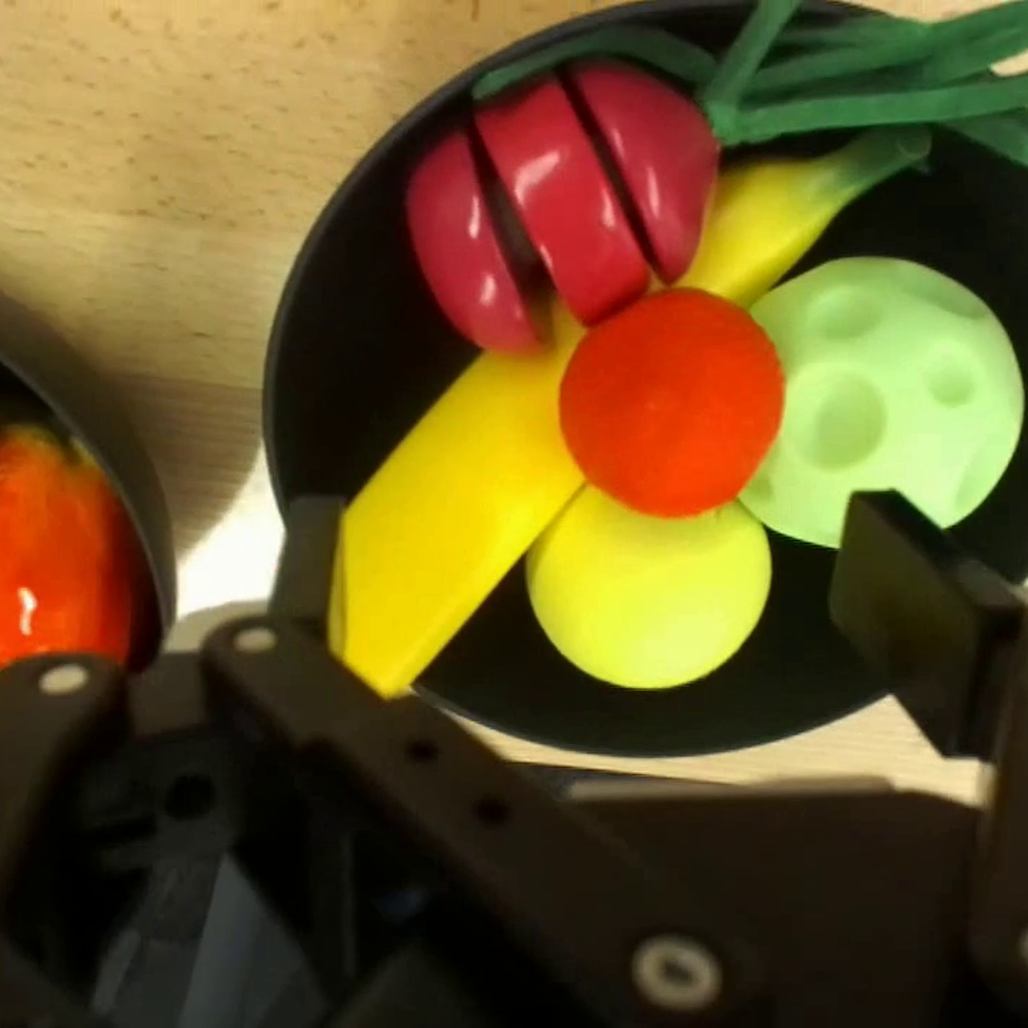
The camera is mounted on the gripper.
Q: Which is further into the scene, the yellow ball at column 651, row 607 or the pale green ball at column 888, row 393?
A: The yellow ball.
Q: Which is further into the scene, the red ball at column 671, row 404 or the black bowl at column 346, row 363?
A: The black bowl.
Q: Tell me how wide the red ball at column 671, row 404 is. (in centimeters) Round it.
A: 4cm.
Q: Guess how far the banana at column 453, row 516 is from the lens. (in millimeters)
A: 231mm.
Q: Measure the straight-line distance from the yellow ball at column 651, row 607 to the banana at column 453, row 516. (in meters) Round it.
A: 0.06m.
